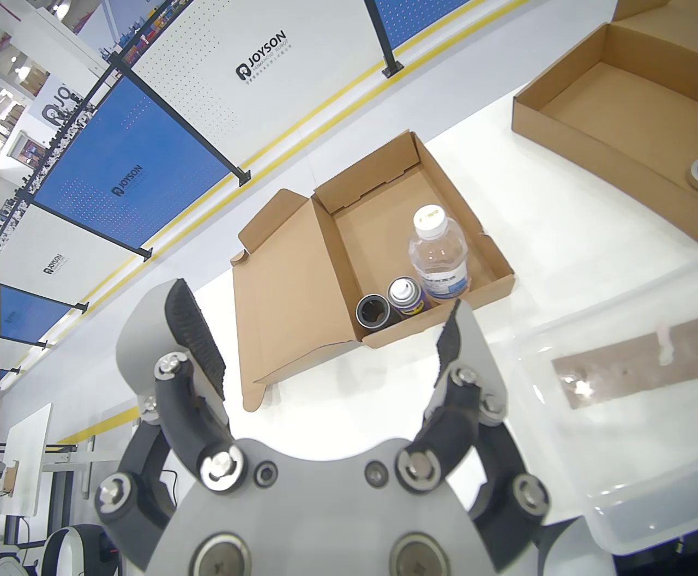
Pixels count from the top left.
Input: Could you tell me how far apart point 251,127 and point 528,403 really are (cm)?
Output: about 246.3 cm
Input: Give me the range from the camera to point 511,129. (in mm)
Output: about 433 mm
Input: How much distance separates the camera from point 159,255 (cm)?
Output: about 273.6 cm
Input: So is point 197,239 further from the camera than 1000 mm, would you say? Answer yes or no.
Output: yes
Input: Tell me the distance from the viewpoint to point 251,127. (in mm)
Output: about 2076 mm
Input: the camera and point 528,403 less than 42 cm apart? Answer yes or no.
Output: yes
